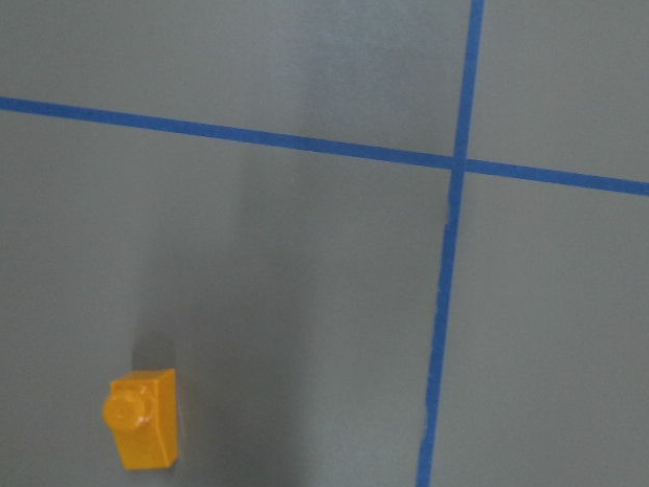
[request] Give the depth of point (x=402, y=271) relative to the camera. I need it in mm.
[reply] 360 mm
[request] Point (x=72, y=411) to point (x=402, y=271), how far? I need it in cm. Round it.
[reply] 26 cm
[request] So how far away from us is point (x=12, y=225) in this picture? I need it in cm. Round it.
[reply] 36 cm
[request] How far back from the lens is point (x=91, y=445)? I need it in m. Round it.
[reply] 0.35 m
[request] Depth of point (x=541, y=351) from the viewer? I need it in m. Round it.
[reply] 0.35 m
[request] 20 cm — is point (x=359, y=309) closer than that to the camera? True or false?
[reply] False
